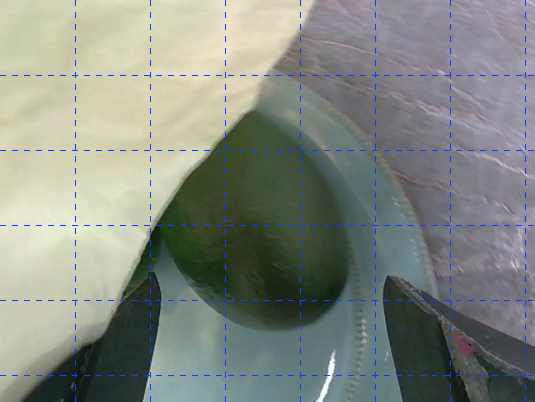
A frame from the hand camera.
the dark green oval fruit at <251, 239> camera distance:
13.9 cm.
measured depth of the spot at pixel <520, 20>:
19.5 cm.
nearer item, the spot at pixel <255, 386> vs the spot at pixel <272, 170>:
The spot at pixel <272, 170>.
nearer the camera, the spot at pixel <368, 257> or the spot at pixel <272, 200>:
The spot at pixel <272, 200>.
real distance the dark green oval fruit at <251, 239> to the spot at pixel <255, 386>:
7.2 cm.
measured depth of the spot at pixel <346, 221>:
17.8 cm.
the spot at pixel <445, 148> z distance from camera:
19.1 cm.
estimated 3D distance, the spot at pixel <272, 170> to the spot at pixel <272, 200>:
1.0 cm.
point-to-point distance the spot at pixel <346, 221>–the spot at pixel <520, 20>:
11.7 cm.
